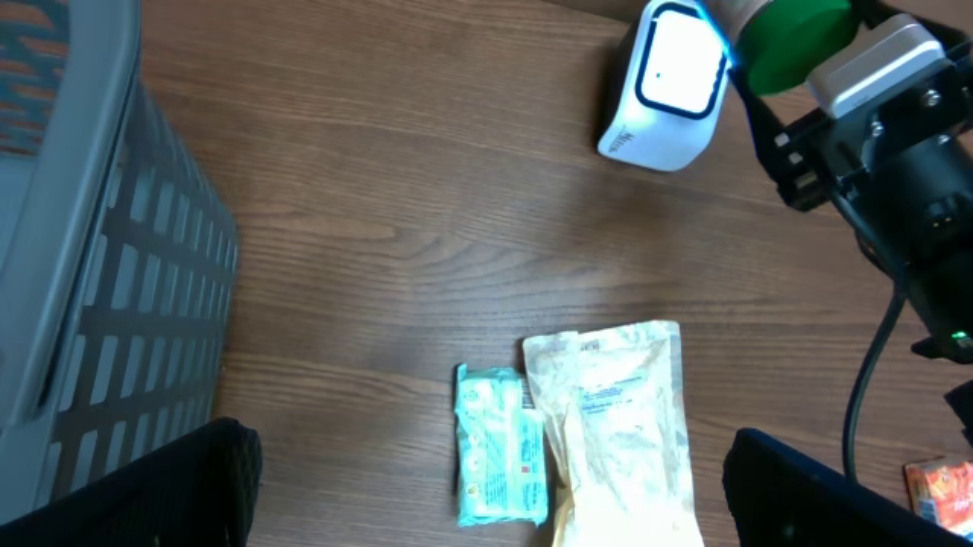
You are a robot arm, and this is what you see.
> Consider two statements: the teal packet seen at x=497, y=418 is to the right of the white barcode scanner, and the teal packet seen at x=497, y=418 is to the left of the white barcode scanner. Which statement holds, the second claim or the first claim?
the second claim
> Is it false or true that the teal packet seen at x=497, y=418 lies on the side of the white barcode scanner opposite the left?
false
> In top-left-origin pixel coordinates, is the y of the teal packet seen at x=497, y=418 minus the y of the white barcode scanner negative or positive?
positive
